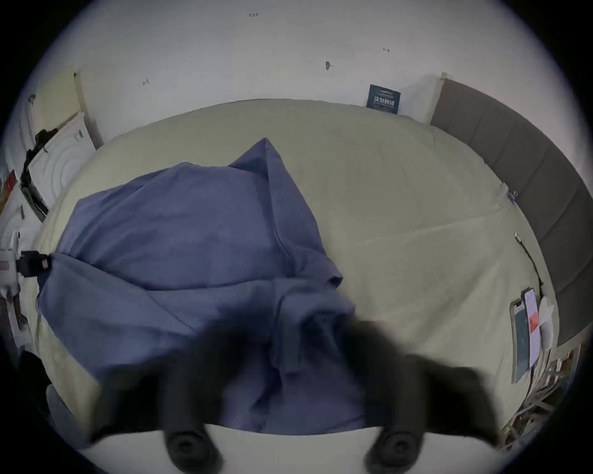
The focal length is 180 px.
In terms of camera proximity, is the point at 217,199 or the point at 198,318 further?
the point at 217,199

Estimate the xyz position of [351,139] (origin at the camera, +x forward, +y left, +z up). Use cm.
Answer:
(33.6, -12.0, 21.6)

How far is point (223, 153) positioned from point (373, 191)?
275 millimetres

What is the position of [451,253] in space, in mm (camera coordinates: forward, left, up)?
(174, -206, -21)

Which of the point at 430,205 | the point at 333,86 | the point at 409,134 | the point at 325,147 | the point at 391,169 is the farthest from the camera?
the point at 333,86

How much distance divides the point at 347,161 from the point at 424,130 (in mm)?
541

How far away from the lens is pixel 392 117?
551 millimetres

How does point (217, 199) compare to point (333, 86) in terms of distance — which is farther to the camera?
point (333, 86)

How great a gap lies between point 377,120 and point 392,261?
549 mm

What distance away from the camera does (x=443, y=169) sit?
29.4 cm

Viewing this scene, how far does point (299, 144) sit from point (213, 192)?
0.186 m

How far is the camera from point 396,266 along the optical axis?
167 millimetres

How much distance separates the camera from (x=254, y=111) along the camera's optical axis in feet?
1.617

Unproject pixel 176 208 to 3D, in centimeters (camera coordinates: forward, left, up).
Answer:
(22.7, 18.5, 4.5)

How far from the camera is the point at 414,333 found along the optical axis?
12.7 cm

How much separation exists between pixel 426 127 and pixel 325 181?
0.697m

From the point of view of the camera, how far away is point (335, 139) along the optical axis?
1.075 feet

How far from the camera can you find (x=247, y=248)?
0.217m

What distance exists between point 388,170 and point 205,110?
32.78 inches

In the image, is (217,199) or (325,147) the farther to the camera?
(325,147)

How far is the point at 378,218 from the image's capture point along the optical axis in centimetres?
20.3

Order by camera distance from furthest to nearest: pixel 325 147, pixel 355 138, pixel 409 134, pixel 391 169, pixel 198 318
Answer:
pixel 409 134, pixel 355 138, pixel 325 147, pixel 391 169, pixel 198 318

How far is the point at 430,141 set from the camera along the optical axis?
0.400 m
